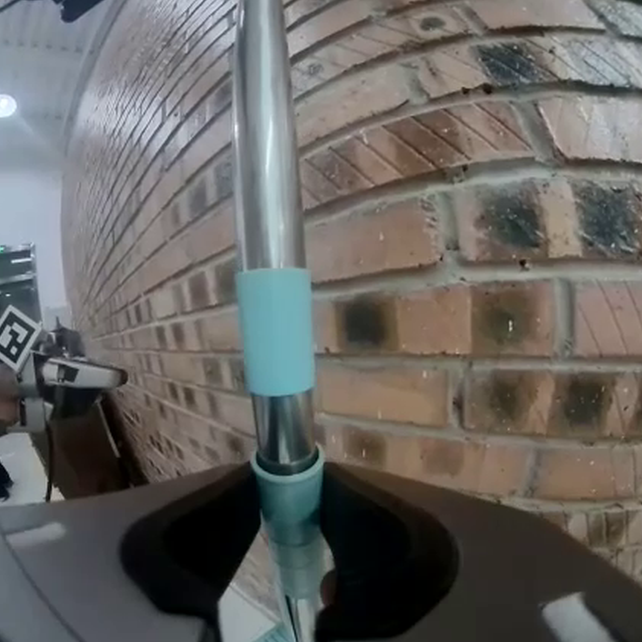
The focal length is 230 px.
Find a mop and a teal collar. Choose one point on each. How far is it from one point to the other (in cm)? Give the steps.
Mop: at (270, 275), depth: about 6.9 cm
Teal collar: at (288, 479), depth: about 8.4 cm
Gap in the image plane: about 7.4 cm
Depth gap = 8.4 - 6.9 = 1.5 cm
Straight-line distance = sqrt(gap in the image plane^2 + depth gap^2) = sqrt(7.4^2 + 1.5^2) = 7.6 cm
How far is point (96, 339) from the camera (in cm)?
106.3
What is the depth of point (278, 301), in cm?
7.0
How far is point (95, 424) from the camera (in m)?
1.045
